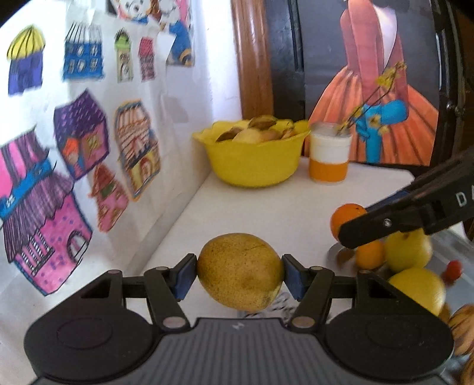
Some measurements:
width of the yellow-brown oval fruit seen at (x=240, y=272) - 6 cm
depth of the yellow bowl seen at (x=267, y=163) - 34 cm
